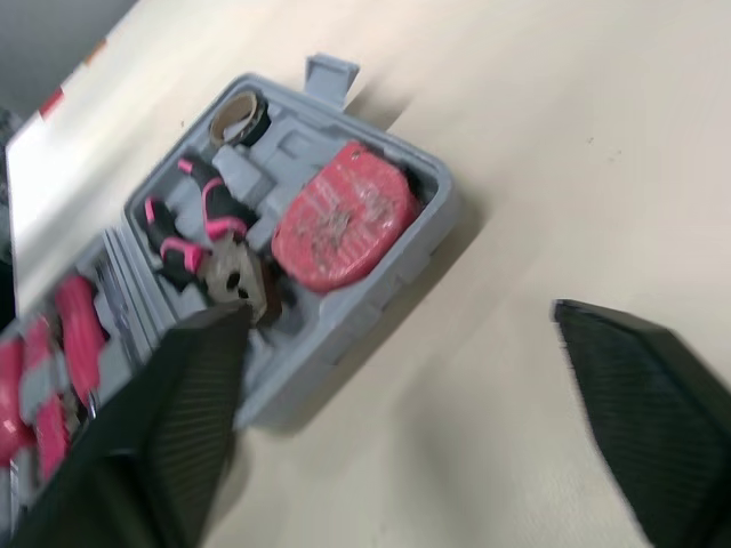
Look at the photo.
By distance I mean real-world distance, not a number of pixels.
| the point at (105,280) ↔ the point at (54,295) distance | 4.3 cm. |
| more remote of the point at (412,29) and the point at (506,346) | The point at (412,29). |
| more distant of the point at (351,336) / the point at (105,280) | The point at (105,280). |
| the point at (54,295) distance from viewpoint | 27.2 cm. |
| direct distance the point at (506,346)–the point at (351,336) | 4.9 cm. |
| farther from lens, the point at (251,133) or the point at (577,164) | The point at (251,133). |
